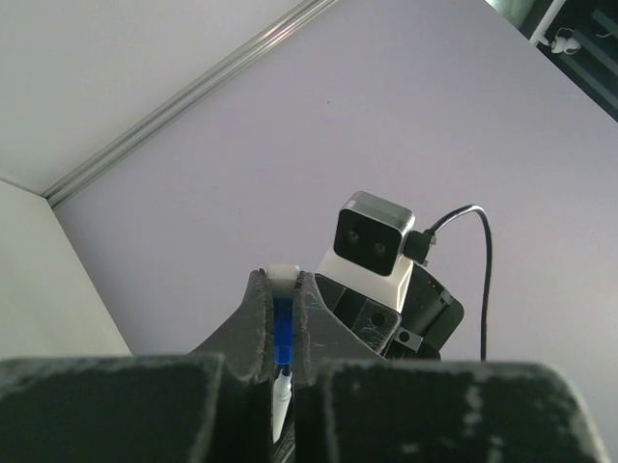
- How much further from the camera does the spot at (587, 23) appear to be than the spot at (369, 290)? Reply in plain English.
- The spot at (587, 23) sits 1.625m further back.
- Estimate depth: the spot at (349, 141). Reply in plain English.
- Around 0.793m.
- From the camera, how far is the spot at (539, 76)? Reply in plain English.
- It's about 0.775m away.
